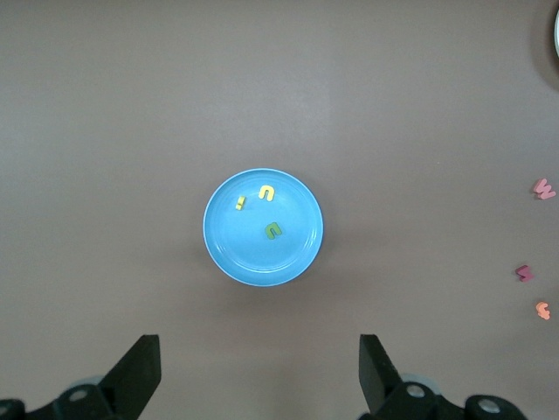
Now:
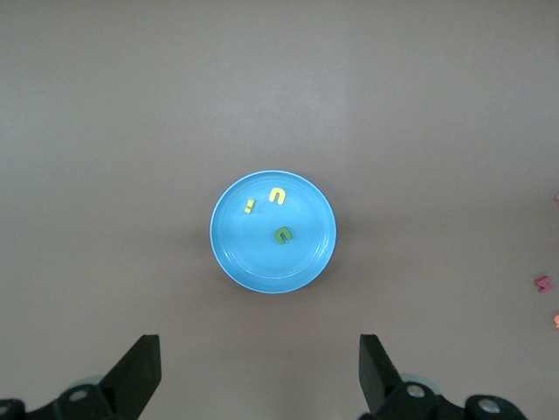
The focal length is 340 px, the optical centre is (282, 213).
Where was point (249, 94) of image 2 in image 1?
[238, 98]
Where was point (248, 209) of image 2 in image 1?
[239, 206]
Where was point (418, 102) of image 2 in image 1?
[398, 102]
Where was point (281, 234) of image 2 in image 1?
[271, 229]
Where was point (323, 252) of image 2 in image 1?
[311, 246]
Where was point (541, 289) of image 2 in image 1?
[522, 278]
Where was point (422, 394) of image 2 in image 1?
on the gripper
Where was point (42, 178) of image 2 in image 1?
[43, 180]
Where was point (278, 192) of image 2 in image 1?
[267, 189]
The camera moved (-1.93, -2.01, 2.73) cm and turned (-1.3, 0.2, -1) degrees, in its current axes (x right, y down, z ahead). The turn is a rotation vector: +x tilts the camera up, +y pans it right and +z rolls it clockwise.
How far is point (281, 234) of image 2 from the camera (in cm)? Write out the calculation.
Same point in image 1: (271, 229)
Lens distortion: small
Corrected for the turn = (271, 229) rotated by (1.3, -0.2, 1) degrees = (270, 221)
Parallax in y = 221 − 234 = -13 px
Pixels from centre = 221 − 213 = 8 px
Depth = (focal length × move down − pixels from centre × move ahead) / parallax = (340 × (-2.01) − 8 × 2.73) / (-13) = (-683.4 − 21.84) / (-13) = -705.24 / (-13) = 54.2 cm
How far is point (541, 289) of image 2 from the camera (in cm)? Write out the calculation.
Same point in image 1: (522, 278)
Lens distortion: small
Corrected for the turn = (522, 278) rotated by (1.3, -0.2, 1) degrees = (518, 274)
Parallax in x = 518 − 541 = -23 px
Pixels from centre = 518 − 282 = 236 px
Depth = (focal length × move right − pixels from centre × move ahead) / parallax = (340 × (-1.93) − 236 × 2.73) / (-23) = (-656.2 − 644.28) / (-23) = -1300.48 / (-23) = 56.5 cm
